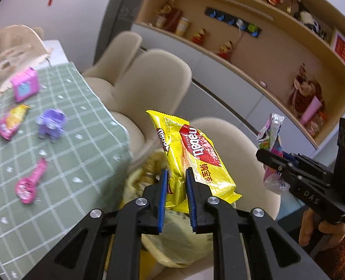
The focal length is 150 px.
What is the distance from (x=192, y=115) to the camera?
945 millimetres

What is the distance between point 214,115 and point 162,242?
76.4 cm

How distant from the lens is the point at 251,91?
64.8 centimetres

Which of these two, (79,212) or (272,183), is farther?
(79,212)

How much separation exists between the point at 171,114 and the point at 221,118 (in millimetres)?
324

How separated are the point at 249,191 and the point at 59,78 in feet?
2.332

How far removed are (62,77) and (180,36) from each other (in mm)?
973

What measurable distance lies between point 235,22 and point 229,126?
0.936 metres

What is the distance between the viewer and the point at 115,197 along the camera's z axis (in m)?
0.282

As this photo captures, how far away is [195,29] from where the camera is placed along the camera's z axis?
37.83 inches

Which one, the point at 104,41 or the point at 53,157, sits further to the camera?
the point at 104,41

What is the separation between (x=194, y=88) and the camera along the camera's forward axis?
0.866 meters

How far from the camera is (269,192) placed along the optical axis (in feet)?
0.897

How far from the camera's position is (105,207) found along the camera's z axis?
0.244 metres

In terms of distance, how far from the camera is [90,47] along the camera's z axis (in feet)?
5.035

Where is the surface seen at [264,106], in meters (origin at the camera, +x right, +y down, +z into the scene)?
(0.464, -0.165, 0.624)

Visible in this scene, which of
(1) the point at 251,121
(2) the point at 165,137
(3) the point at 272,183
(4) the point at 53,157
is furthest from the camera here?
(1) the point at 251,121

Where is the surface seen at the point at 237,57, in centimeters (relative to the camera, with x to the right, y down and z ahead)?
(45.7, -58.2, 84.1)

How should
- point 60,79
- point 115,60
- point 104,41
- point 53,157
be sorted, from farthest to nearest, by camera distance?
point 104,41
point 115,60
point 60,79
point 53,157

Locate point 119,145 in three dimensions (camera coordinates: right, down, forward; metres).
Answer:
(-0.119, 0.014, 0.317)

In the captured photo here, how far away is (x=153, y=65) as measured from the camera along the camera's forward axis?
2.269ft

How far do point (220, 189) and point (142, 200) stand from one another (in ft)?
0.251
